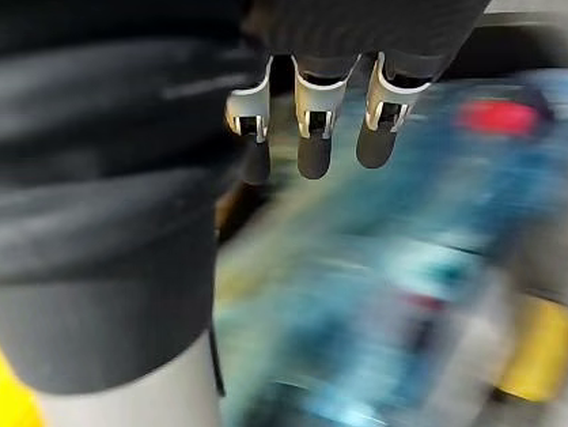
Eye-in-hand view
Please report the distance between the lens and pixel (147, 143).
49mm
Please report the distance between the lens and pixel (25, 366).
52mm
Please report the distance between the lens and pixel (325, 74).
117mm
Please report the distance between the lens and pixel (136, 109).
46mm
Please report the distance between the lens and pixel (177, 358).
58mm
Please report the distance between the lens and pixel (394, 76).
117mm
